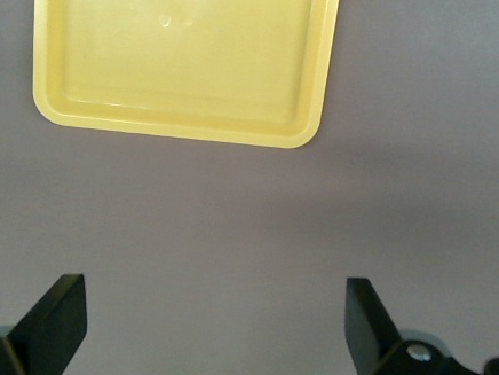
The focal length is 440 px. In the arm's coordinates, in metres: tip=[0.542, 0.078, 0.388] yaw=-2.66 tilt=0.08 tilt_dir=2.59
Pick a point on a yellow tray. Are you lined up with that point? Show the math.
Yellow tray: pixel (185, 8)
Where the gripper would land: (223, 115)
Offset right in the picture: about -0.040 m
Offset up in the picture: about 0.128 m
Picture right, in the arm's axes = (cos(yaw), sin(yaw)) = (cos(-2.66), sin(-2.66)) = (-0.886, -0.463)
Picture up, in the arm's axes = (-sin(yaw), cos(yaw)) = (0.463, -0.886)
Move = offset right * picture right + offset up * picture up = -0.040 * (-0.886, -0.463) + 0.128 * (0.463, -0.886) = (0.095, -0.095) m
New position = tip + move = (0.542, 0.078) + (0.095, -0.095) = (0.637, -0.017) m
Length of the move = sqrt(0.095^2 + (-0.095)^2) = 0.134 m
Lined up (within 0.02 m)? 0.134 >= 0.02, so no
